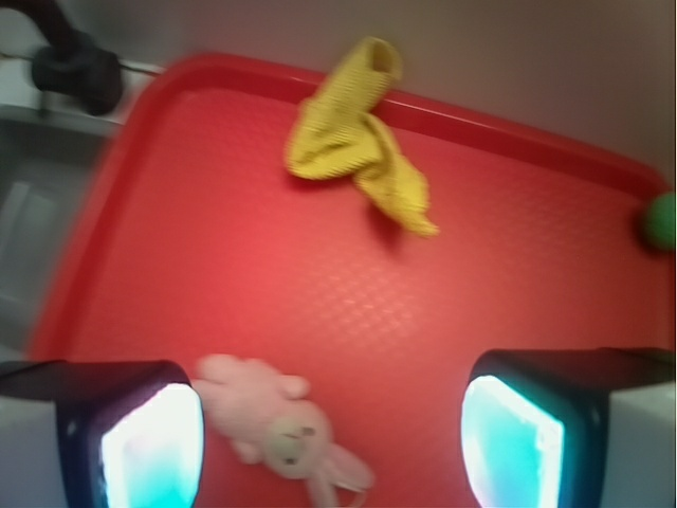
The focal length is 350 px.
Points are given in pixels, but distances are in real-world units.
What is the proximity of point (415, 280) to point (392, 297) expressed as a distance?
0.060ft

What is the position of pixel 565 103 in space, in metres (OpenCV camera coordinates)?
(0.160, -0.102, 0.216)

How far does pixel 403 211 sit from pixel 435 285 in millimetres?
52

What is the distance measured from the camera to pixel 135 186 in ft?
0.74

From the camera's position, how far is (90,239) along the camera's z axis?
0.20 m

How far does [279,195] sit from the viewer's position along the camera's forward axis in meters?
0.23

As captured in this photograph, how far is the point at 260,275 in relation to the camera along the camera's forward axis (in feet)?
0.71

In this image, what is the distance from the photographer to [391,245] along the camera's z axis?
0.735 ft

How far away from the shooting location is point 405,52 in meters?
0.21

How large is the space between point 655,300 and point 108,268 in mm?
368

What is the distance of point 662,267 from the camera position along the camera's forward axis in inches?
8.97

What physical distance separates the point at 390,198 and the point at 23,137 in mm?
280

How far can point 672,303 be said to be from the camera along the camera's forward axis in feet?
0.72

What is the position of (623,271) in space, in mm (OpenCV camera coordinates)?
(210, 9, 226)

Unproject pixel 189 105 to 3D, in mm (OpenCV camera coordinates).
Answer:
(-94, -110, 244)

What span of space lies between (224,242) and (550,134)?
0.24 meters

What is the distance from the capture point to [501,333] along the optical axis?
0.21 m

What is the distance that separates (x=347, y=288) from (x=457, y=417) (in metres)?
0.10
